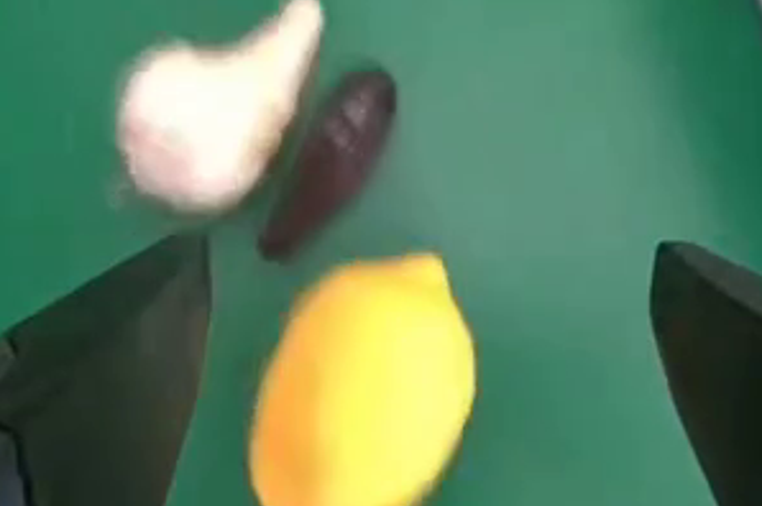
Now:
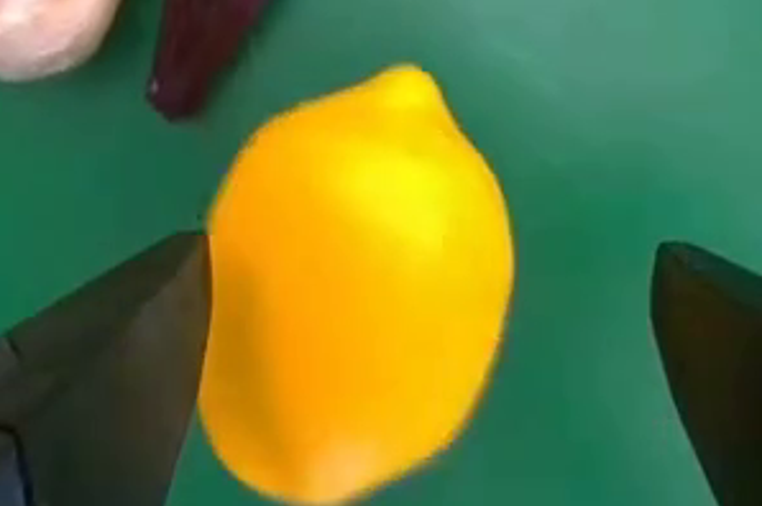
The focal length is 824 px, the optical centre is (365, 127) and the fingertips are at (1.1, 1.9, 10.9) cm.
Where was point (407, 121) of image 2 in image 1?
[422, 285]
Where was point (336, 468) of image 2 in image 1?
[332, 505]
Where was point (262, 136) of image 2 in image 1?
[333, 275]
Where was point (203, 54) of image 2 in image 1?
[300, 221]
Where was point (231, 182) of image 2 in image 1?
[303, 303]
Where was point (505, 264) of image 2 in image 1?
[469, 386]
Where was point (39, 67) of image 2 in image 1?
[205, 206]
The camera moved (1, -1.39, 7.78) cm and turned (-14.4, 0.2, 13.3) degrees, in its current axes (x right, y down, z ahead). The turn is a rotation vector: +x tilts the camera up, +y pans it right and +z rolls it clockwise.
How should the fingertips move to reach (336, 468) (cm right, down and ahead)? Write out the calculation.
Match in image 1: (332, 505)
Lens distortion: small
Corrected for the turn = (332, 505) rotated by (14.4, -0.2, -13.3) degrees = (390, 276)
Shift in y = 276 - 468 = -192 px
Pixels from centre = 276 - 127 = 149 px
Depth = (focal length × move down - pixels from centre × move ahead) / shift = (824 × (-1.39) - 149 × 7.78) / (-192) = (-1145.36 - 1159.22) / (-192) = -2304.58 / (-192) = 12.0 cm
Right of the camera = (x - centre x) × depth / focal length = (336 - 365) × 12.0 / 824 = -0.4 cm
Down from the camera = (y - centre y) × depth / focal length = (468 - 127) × 12.0 / 824 = 5.0 cm
Offset = (right, down, depth) - fingertips = (-0.4, 5.0, 12.0) - (1.1, 1.9, 10.9) = (-1.5, 3.1, 1.1) cm
Between the fingers? no
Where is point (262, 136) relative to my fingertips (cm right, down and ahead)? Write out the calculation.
Match in image 1: (333, 275)
Lens distortion: small
Corrected for the turn = (333, 275) rotated by (14.4, -0.2, -13.3) degrees = (341, 72)
Shift in x = 341 - 262 = 79 px
Pixels from centre = 341 - 365 = -24 px
Depth = (focal length × move right - pixels from centre × move ahead) / shift = (824 × 1 - (-24) × 7.78) / 79 = (824 - (-186.72)) / 79 = 1010.72 / 79 = 12.8 cm
Right of the camera = (x - centre x) × depth / focal length = (262 - 365) × 12.8 / 824 = -1.6 cm
Down from the camera = (y - centre y) × depth / focal length = (136 - 127) × 12.8 / 824 = 0.1 cm
Offset = (right, down, depth) - fingertips = (-1.6, 0.1, 12.8) - (1.1, 1.9, 10.9) = (-2.7, -1.8, 1.9) cm
Between the fingers? no
